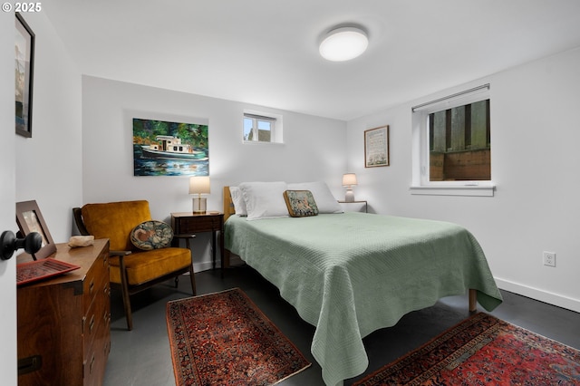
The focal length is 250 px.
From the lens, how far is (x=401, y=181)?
3682mm

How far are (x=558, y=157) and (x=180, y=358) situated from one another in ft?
11.5

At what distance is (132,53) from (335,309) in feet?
8.74

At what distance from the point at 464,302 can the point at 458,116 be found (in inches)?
88.9

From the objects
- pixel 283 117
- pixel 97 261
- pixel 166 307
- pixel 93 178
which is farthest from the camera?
pixel 283 117

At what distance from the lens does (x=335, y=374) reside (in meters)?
1.17

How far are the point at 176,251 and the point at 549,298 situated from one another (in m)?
3.52

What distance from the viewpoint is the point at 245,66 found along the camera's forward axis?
8.22 feet

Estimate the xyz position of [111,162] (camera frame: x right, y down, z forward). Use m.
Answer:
(-1.99, -0.34, 2.79)

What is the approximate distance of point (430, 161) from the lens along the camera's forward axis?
359 cm

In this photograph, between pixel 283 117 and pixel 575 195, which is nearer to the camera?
pixel 575 195

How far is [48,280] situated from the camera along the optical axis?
0.91 m

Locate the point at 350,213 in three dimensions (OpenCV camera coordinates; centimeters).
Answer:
(77, 26, 319)

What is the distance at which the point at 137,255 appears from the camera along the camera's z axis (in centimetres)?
223

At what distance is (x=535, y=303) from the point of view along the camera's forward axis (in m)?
2.33

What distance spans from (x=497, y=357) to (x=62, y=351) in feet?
7.43

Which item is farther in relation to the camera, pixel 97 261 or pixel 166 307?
pixel 166 307

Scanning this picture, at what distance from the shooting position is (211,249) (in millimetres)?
3338

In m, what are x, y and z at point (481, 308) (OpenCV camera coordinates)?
(1.71, 1.03, 2.23)

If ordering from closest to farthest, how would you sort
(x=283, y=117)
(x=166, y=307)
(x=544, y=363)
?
(x=544, y=363) → (x=166, y=307) → (x=283, y=117)

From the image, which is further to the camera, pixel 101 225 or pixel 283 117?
pixel 283 117

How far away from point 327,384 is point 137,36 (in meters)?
2.70

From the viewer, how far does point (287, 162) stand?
3994mm
